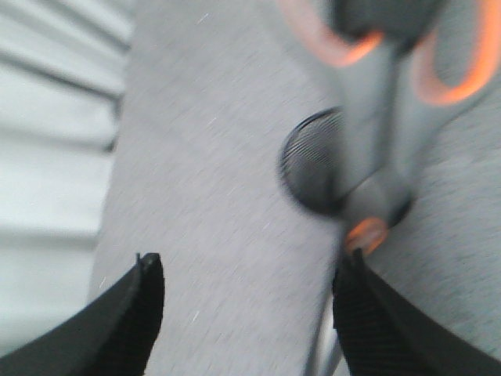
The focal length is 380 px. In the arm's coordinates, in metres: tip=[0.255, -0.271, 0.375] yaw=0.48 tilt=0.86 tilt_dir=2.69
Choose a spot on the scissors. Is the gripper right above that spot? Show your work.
Scissors: at (397, 102)
Spot straight below the gripper: (418, 292)
Offset right in the picture ≈ 0.029 m (measured parallel to the ground, though from here the point appears left of the landing spot)
Offset up in the picture ≈ 0.094 m
Picture right, in the arm's axes = (cos(yaw), sin(yaw)) = (cos(0.48), sin(0.48)) = (0.887, 0.462)
Picture up, in the arm's axes = (-sin(yaw), cos(yaw)) = (-0.462, 0.887)
Move = offset right · picture right + offset up · picture up = 0.029 · (0.887, 0.462) + 0.094 · (-0.462, 0.887) = (-0.018, 0.097) m
Target = tip + move = (0.255, -0.271) + (-0.018, 0.097) = (0.237, -0.174) m
Distance to move = √((-0.018)² + 0.097²) = 0.099 m
Lined up (within 0.02 m)? 0.099 ≥ 0.02, so no
